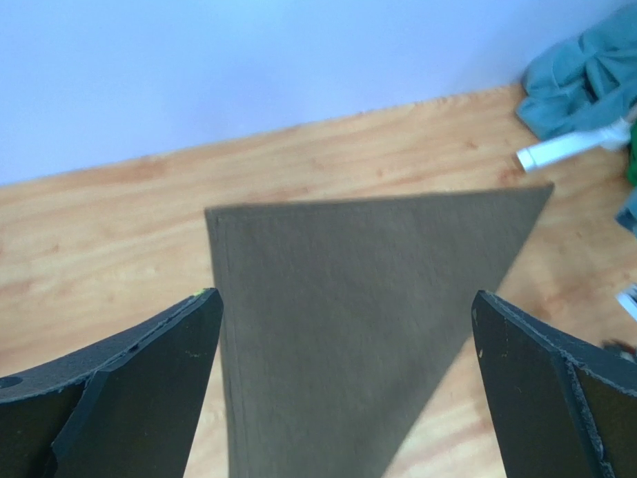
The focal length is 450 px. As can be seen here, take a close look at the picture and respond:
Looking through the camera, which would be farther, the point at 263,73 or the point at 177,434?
the point at 263,73

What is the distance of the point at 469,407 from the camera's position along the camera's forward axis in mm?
505

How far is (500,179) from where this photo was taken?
0.62 m

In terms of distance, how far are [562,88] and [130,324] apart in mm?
659

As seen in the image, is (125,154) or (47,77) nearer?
(47,77)

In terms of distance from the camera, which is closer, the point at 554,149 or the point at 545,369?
the point at 545,369

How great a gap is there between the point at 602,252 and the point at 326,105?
0.43 m

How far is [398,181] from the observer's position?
1.975 ft

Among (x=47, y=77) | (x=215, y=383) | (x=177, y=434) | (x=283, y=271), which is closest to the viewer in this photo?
(x=177, y=434)

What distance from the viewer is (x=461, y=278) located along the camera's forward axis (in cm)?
56.1

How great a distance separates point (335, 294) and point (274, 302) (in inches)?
2.88

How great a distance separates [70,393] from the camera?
0.234 feet

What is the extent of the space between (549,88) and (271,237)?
45.8 cm

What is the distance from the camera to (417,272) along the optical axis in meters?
0.56

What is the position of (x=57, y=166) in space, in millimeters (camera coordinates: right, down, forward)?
(-304, -85, 542)

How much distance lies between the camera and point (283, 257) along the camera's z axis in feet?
1.80

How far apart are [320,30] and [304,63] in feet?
0.16

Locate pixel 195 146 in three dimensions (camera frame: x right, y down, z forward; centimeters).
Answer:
(-15.7, -11.8, 58.8)

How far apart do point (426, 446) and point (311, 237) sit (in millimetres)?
274

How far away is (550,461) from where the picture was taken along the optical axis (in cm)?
8.7

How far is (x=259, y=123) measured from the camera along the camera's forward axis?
584mm

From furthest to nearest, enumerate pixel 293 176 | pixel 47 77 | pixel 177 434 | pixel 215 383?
pixel 293 176 > pixel 215 383 > pixel 47 77 > pixel 177 434

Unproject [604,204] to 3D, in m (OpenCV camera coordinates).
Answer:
(0.418, -0.051, 0.625)
